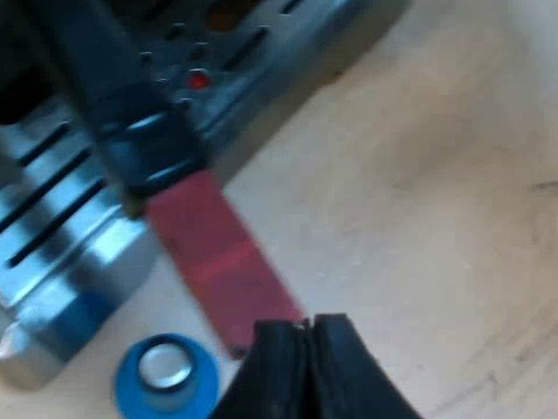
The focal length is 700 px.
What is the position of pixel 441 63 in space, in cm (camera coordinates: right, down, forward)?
(10.2, -9.2, 44.2)

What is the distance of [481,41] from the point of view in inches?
17.80

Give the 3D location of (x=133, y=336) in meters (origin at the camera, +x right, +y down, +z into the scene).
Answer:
(-0.073, 0.064, 0.353)

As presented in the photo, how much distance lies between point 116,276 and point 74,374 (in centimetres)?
5.8

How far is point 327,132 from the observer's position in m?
0.412

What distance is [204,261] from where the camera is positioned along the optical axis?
173 millimetres

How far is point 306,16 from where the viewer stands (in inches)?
14.58

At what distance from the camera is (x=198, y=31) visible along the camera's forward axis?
0.360 m

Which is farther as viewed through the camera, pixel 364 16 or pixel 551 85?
pixel 551 85

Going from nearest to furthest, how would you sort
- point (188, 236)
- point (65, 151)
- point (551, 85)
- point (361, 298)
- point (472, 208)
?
point (188, 236) < point (65, 151) < point (361, 298) < point (472, 208) < point (551, 85)

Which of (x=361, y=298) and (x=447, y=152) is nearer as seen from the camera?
(x=361, y=298)

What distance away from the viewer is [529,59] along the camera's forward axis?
1.482 ft

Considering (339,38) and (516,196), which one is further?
(516,196)

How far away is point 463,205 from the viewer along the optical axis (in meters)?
0.405

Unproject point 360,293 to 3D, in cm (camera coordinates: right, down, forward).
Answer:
(4.4, 4.5, 37.7)

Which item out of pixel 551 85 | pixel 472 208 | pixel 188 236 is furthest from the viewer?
pixel 551 85

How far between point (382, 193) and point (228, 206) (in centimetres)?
23.5

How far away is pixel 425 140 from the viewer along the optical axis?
0.419 meters

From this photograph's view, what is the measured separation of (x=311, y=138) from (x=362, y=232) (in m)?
0.064

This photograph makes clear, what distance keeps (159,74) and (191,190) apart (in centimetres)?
18.4

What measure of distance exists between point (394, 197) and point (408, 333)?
0.259 ft

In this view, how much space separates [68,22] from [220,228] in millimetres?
72

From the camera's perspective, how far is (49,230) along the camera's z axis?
0.310 metres
